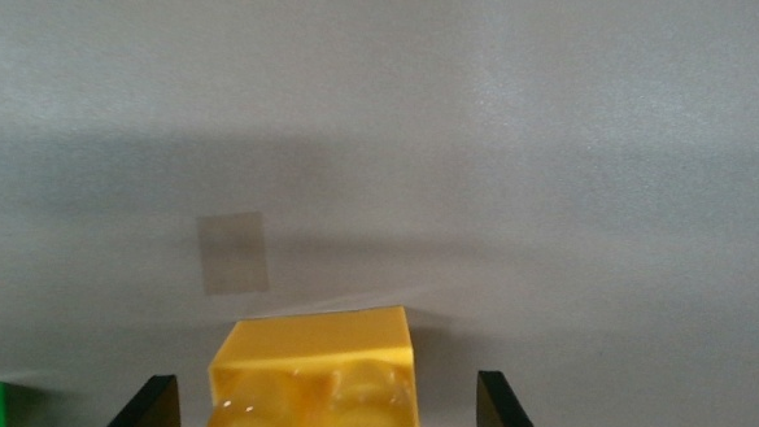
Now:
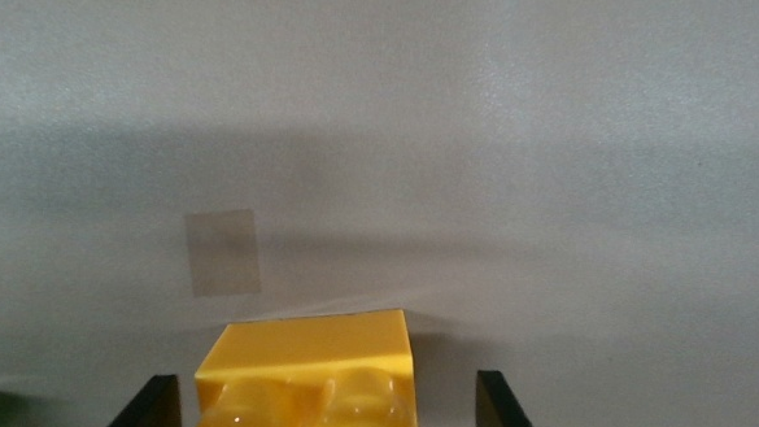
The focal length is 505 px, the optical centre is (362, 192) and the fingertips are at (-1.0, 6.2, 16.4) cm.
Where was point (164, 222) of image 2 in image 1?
[177, 224]
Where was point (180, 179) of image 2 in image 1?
[193, 184]
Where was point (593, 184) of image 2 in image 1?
[583, 187]
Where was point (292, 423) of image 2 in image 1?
[301, 411]
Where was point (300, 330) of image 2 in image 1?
[306, 326]
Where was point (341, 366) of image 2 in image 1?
[346, 358]
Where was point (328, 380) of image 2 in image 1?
[334, 371]
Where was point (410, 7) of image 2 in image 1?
[409, 21]
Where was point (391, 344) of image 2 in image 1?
[392, 338]
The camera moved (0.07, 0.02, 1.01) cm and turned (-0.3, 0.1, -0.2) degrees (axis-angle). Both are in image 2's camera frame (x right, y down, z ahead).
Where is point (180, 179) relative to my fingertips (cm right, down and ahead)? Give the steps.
In image 1: (193, 184)
Lens distortion: small
With the camera's turn undone = (193, 184) rotated by (0.3, -0.1, 0.2) degrees = (192, 181)
Disparity in x = 192 - 180 = 12 px
Pixels from centre = 192 - 362 = -170 px
Depth = (focal length * move right - pixels from centre * move ahead) / disparity = (505 * 0.07 - (-170) * 1.01) / 12 = (35.35 - (-171.7)) / 12 = 207.05 / 12 = 17.3 cm
Right of the camera = (x - centre x) * depth / focal length = (180 - 362) * 17.3 / 505 = -6.2 cm
Down from the camera = (y - centre y) * depth / focal length = (179 - 192) * 17.3 / 505 = -0.4 cm
From the fingertips = (right, down, depth) - fingertips = (-6.2, -0.4, 17.3) - (-1.0, 6.2, 16.4) = (-5.2, -6.6, 0.9) cm
If I closed now, would that point be between the fingertips? no
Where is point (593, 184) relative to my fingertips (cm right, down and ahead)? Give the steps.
In image 1: (583, 187)
Lens distortion: small
With the camera's turn undone = (583, 187) rotated by (0.3, -0.1, 0.2) degrees = (582, 185)
Disparity in x = 582 - 593 = -11 px
Pixels from centre = 582 - 362 = 220 px
Depth = (focal length * move right - pixels from centre * move ahead) / disparity = (505 * 0.07 - 220 * 1.01) / (-11) = (35.35 - 222.2) / (-11) = -186.85 / (-11) = 17.0 cm
Right of the camera = (x - centre x) * depth / focal length = (593 - 362) * 17.0 / 505 = 7.8 cm
Down from the camera = (y - centre y) * depth / focal length = (184 - 192) * 17.0 / 505 = -0.3 cm
From the fingertips = (right, down, depth) - fingertips = (7.8, -0.3, 17.0) - (-1.0, 6.2, 16.4) = (8.8, -6.5, 0.6) cm
If I closed now, would that point be between the fingertips? no
